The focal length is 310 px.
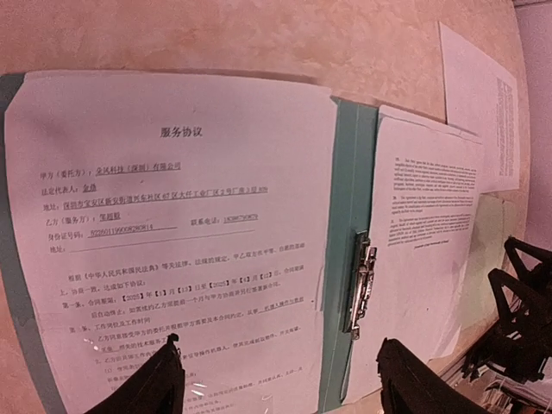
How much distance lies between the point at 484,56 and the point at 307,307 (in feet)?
1.410

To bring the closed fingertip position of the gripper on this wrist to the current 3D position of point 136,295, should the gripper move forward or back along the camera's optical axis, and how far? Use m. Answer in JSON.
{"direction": "forward", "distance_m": 0.078}

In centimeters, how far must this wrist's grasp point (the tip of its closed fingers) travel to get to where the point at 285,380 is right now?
17.7

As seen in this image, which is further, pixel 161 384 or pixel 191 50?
pixel 191 50

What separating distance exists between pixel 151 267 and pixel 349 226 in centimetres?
15.6

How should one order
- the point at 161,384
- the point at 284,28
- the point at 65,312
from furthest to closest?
1. the point at 284,28
2. the point at 65,312
3. the point at 161,384

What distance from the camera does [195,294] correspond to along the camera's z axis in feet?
0.625

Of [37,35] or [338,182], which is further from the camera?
[338,182]

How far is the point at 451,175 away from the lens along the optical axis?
30.9 cm

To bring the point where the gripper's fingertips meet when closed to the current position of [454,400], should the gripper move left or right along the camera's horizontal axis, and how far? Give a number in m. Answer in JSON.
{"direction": "right", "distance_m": 0.041}

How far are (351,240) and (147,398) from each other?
20.8cm

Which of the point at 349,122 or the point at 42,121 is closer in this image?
the point at 42,121

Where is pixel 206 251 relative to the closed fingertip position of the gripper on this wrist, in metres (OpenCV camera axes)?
(-0.046, -0.023, 0.096)

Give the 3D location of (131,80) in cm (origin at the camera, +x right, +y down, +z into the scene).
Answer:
(-8.4, -7.3, 15.2)

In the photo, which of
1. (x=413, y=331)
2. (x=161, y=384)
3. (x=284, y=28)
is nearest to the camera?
(x=161, y=384)

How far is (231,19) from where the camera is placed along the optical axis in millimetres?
173

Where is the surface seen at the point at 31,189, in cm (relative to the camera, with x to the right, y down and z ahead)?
(-13.9, -1.0, 13.4)

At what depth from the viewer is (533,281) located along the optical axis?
10.41 inches

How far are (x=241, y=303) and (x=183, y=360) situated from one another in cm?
6.1

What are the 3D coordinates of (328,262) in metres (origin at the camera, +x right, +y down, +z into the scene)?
(0.041, 0.044, 0.239)

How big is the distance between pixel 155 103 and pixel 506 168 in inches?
20.44

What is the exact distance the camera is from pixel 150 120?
0.162 meters

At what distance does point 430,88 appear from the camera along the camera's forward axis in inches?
10.93

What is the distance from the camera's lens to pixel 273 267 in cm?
21.5

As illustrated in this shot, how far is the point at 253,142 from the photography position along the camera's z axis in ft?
0.636

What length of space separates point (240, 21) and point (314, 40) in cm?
6.0

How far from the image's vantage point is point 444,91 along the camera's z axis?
0.291m
